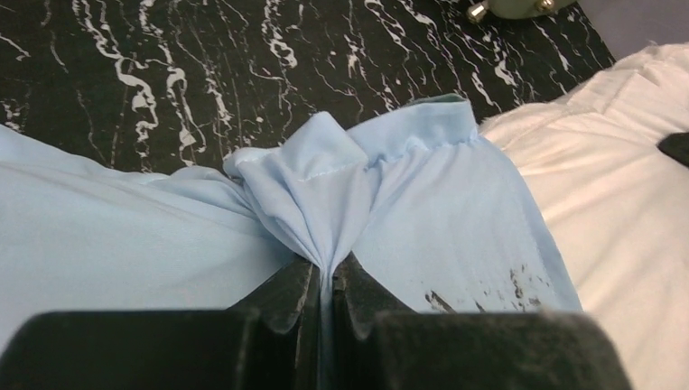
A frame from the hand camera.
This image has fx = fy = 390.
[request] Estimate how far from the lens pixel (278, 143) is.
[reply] That's 16.8 inches.
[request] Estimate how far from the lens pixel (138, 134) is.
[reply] That's 15.2 inches.
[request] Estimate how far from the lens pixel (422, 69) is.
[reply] That's 20.6 inches.
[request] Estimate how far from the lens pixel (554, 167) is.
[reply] That's 9.7 inches.
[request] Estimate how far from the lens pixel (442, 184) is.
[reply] That's 7.5 inches.
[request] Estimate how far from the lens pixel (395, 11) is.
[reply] That's 21.4 inches.
